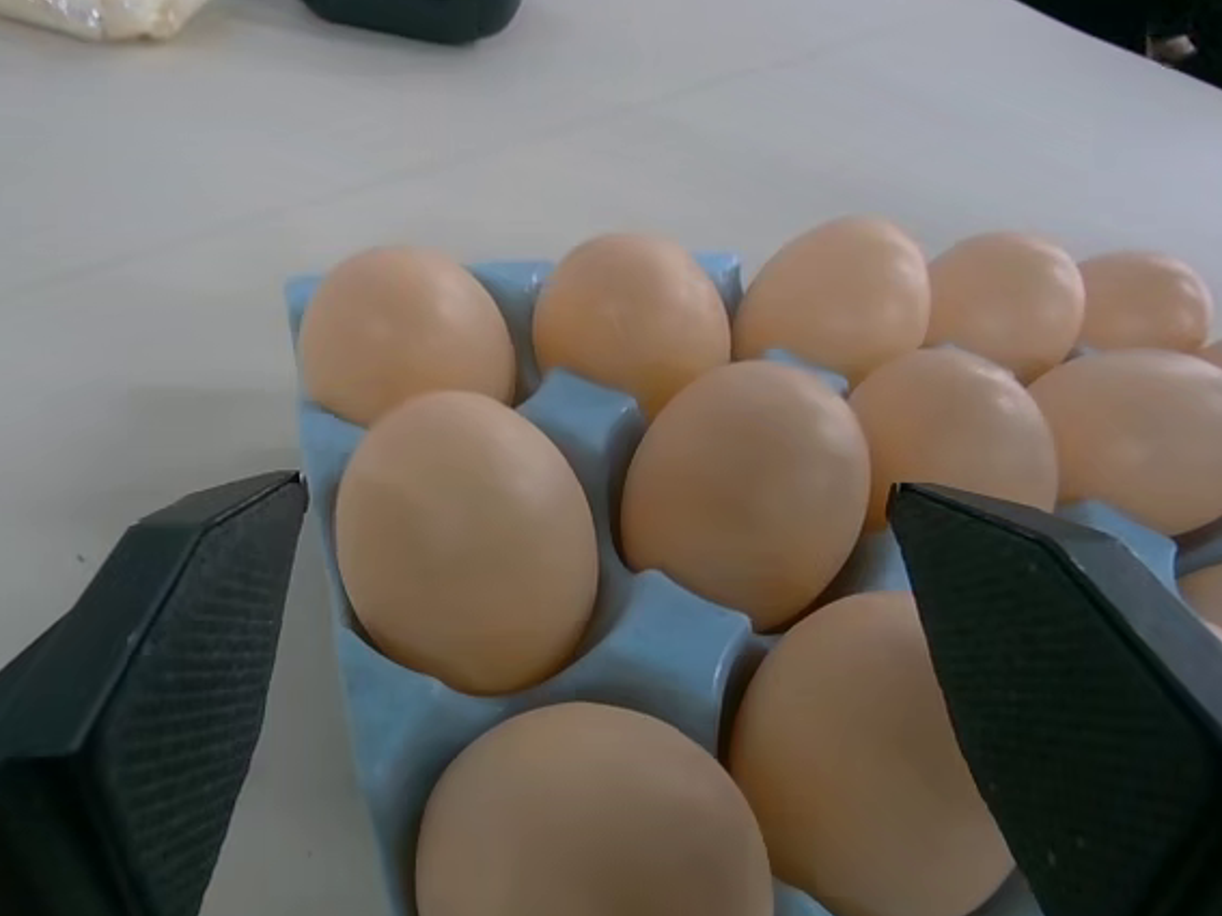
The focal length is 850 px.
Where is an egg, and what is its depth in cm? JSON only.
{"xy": [587, 841], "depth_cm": 9.0}
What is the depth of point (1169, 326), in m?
0.194
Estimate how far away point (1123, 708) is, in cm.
6.3
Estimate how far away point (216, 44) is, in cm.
30.6
